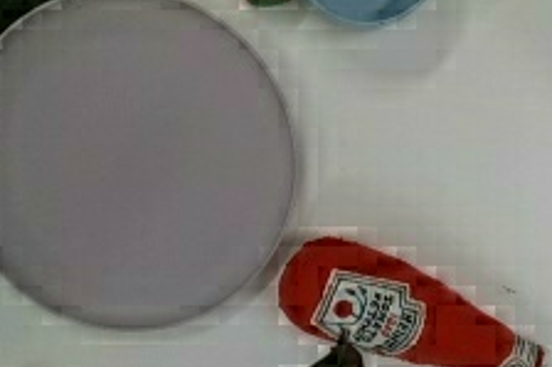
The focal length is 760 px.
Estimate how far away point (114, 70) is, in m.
0.541
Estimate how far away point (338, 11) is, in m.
0.557
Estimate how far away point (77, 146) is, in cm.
54.2
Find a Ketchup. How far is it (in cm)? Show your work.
Location: (395, 311)
Endpoints: (281, 274), (542, 347)
Span in pixels = sqrt((542 - 281)^2 + (347 - 274)^2) = 271 px
Actual span: about 20.0 cm
Distance = focal length * actual span / span in pixels = 760 * 20.0 / 271 = 56.1 cm
